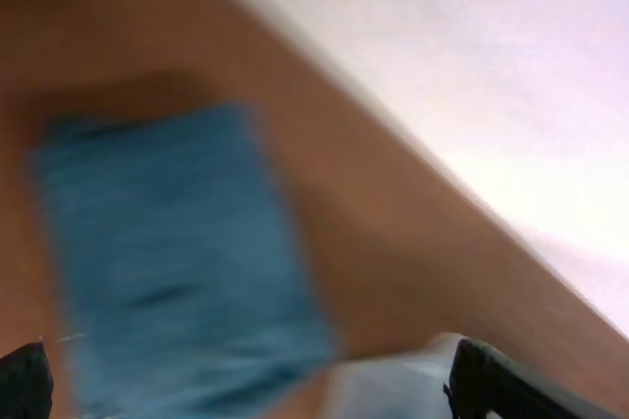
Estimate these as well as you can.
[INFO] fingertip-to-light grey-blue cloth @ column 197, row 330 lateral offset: 3.8 centimeters to the left
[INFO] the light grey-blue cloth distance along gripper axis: 14.8 centimeters
